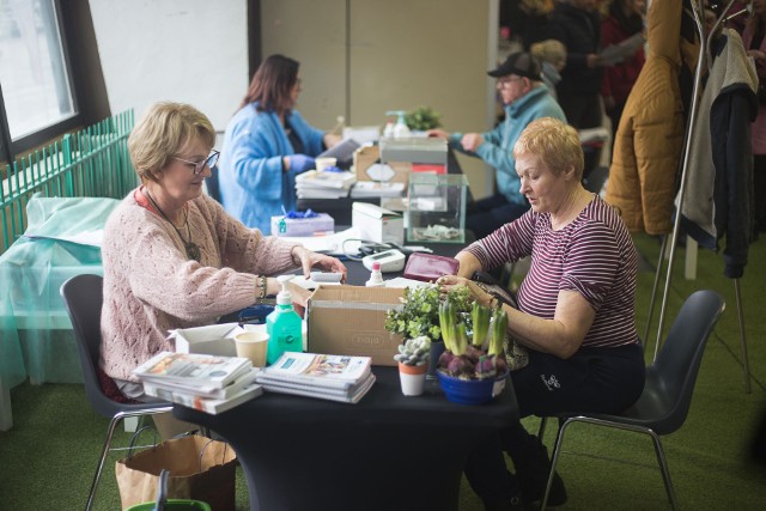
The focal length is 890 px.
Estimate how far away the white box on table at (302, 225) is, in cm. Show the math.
Edge pixels: (270, 228), (334, 223)
Physical size ≈ 25.6 cm
Size in pixels = sqrt((334 - 270)^2 + (228 - 223)^2) = 64 px
Depth = focal length * physical size / size in pixels = 890 * 25.6 / 64 = 356.0 cm
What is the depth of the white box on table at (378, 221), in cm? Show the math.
Edge pixels: (351, 219), (404, 229)
Physical size ≈ 20.5 cm
Size in pixels = sqrt((404 - 351)^2 + (229 - 219)^2) = 54 px
Depth = focal length * physical size / size in pixels = 890 * 20.5 / 54 = 337.9 cm
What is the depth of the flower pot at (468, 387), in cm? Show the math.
Edge pixels: (436, 376), (507, 378)
Physical size ≈ 15.8 cm
Size in pixels = sqrt((507 - 436)^2 + (378 - 376)^2) = 71 px
Depth = focal length * physical size / size in pixels = 890 * 15.8 / 71 = 198.1 cm
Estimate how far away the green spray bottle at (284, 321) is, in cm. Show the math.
Edge pixels: (279, 278), (281, 355)
Physical size ≈ 19.0 cm
Size in pixels = sqrt((281 - 279)^2 + (355 - 278)^2) = 77 px
Depth = focal length * physical size / size in pixels = 890 * 19.0 / 77 = 219.6 cm
